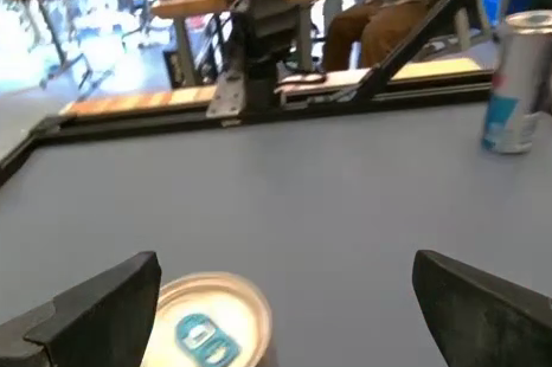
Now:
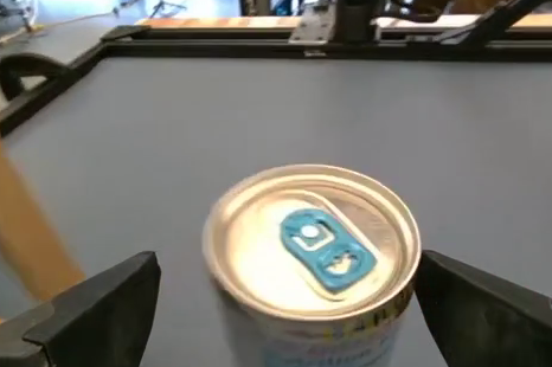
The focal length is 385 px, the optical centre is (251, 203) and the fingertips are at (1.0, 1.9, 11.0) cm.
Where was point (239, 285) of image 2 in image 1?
out of view
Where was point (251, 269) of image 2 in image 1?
out of view
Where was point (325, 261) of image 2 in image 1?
[206, 353]
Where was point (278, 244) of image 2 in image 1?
[174, 346]
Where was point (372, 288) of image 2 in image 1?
[239, 366]
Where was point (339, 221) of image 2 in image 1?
[215, 320]
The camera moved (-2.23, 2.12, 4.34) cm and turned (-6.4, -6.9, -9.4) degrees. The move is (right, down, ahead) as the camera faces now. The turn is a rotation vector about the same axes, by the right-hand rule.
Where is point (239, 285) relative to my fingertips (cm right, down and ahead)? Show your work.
Match in image 1: out of view, so can't triangulate
Depth by eye ~ 9.2 cm
Right of the camera = (x - centre x) * depth / focal length = (239 - 251) * 9.2 / 385 = -0.3 cm
Down from the camera = (y - centre y) * depth / focal length = (285 - 203) * 9.2 / 385 = 2.0 cm
Offset = (right, down, depth) - fingertips = (-0.3, 2.0, 9.2) - (1.0, 1.9, 11.0) = (-1.3, 0.1, -1.8) cm
Would the fingertips close on that exact spot? yes
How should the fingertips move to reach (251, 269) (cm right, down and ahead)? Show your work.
Match in image 1: out of view, so can't triangulate
Depth by eye ~ 9.6 cm
Right of the camera = (x - centre x) * depth / focal length = (251 - 251) * 9.6 / 385 = 0.0 cm
Down from the camera = (y - centre y) * depth / focal length = (269 - 203) * 9.6 / 385 = 1.6 cm
Offset = (right, down, depth) - fingertips = (0.0, 1.6, 9.6) - (1.0, 1.9, 11.0) = (-1.0, -0.3, -1.4) cm
Would the fingertips close on that exact spot? yes
